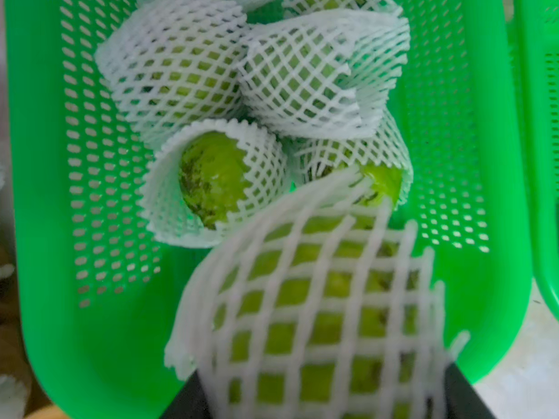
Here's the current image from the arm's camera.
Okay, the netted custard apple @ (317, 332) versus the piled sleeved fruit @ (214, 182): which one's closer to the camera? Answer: That's the netted custard apple.
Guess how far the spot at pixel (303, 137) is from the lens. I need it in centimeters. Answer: Estimated at 20.2cm.
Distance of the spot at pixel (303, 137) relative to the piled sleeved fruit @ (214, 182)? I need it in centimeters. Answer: ~6.3cm
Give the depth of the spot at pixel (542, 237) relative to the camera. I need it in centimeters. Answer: Roughly 15.7cm.
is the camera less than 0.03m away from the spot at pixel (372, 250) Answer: No
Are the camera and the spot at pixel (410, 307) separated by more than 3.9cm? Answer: Yes
